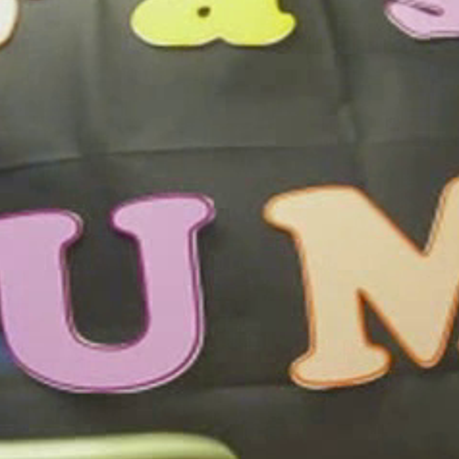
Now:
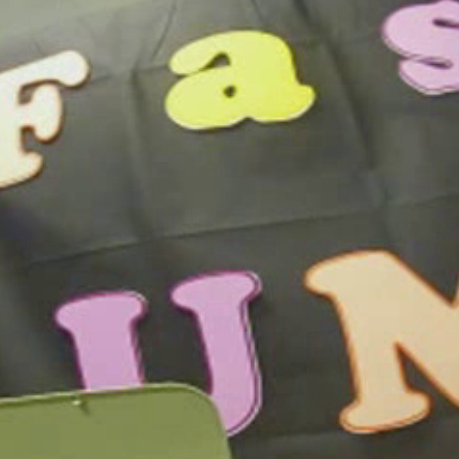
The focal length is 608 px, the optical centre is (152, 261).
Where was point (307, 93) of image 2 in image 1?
[287, 21]
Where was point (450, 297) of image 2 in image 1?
[420, 245]
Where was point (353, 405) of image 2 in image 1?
[306, 356]
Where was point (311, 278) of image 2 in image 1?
[271, 210]
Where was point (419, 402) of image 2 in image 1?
[378, 357]
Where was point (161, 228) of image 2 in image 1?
[107, 144]
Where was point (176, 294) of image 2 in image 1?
[117, 216]
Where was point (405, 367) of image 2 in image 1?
[367, 317]
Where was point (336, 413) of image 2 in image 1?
[286, 364]
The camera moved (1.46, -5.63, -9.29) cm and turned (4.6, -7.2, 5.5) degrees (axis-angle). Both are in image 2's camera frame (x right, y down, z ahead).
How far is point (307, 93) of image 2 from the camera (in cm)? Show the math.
Match in image 1: (287, 21)
Lens distortion: too large to triangulate
Depth by eye: about 93.4 cm
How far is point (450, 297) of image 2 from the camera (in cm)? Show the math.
Match in image 1: (420, 245)
Lens distortion: too large to triangulate
Depth by eye: about 74.0 cm
